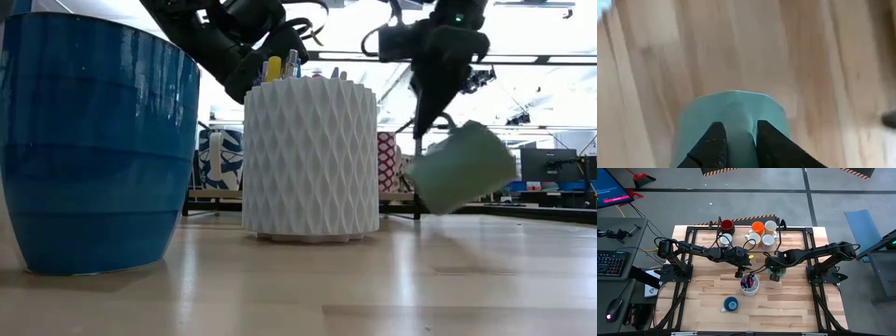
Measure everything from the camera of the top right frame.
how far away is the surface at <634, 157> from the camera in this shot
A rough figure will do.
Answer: 21 centimetres
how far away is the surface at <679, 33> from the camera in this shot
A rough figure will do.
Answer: 21 centimetres
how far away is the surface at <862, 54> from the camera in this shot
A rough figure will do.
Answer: 25 centimetres
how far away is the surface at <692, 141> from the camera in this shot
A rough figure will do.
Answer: 13 centimetres
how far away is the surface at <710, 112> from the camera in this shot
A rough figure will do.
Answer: 14 centimetres
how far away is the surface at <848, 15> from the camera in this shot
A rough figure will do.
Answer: 25 centimetres
